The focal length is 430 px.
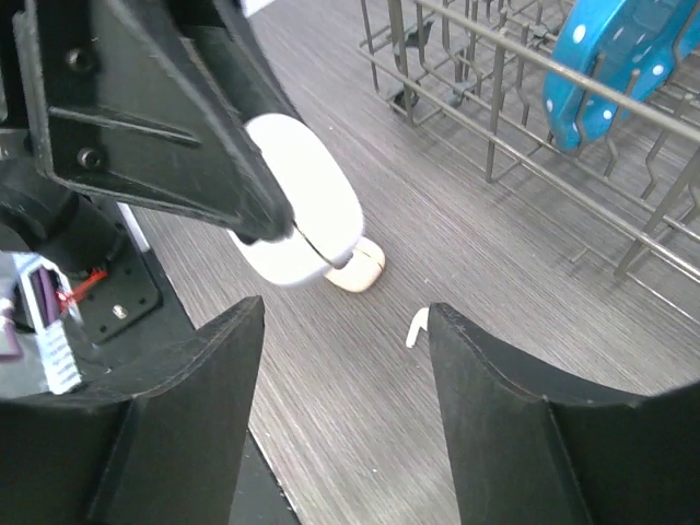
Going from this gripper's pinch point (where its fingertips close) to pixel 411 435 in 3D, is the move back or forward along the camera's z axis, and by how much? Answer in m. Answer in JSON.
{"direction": "forward", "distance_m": 0.136}

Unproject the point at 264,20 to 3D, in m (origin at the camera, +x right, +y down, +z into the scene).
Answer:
(-0.116, -0.320, 0.563)

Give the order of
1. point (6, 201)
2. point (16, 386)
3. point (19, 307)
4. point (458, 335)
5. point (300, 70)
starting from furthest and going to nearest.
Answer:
point (300, 70)
point (19, 307)
point (16, 386)
point (6, 201)
point (458, 335)

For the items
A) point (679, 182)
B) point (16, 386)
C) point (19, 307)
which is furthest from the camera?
point (19, 307)

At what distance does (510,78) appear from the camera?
1.372 feet

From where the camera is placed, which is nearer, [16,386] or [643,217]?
[643,217]

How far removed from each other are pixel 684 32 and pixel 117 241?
1.587 ft

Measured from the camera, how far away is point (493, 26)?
0.460 m

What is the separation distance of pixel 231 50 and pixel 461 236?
0.248 metres

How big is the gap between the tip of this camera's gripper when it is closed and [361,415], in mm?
173

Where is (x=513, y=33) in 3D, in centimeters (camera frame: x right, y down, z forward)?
(16.9, -23.8, 44.2)

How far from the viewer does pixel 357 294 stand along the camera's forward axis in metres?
0.344

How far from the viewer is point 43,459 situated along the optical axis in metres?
0.050

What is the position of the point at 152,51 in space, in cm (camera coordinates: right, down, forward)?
(-5.5, -5.7, 11.6)

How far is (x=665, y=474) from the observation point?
43 mm

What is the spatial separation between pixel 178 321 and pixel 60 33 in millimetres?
278

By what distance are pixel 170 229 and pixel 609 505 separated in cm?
42.7

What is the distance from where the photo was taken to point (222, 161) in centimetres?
12.4

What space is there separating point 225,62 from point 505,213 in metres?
0.268

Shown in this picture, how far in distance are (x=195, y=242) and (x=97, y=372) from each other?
0.452ft

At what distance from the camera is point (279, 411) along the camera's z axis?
0.311 m

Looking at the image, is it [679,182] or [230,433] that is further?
[679,182]

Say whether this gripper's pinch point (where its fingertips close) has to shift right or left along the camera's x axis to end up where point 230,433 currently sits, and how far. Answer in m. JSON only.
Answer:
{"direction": "left", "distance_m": 0.029}

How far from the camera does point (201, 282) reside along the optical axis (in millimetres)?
380

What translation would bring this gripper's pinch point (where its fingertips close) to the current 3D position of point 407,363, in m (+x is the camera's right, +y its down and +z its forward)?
(0.043, 0.055, 0.159)

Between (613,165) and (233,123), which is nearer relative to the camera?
(233,123)

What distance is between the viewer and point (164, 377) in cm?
8.0
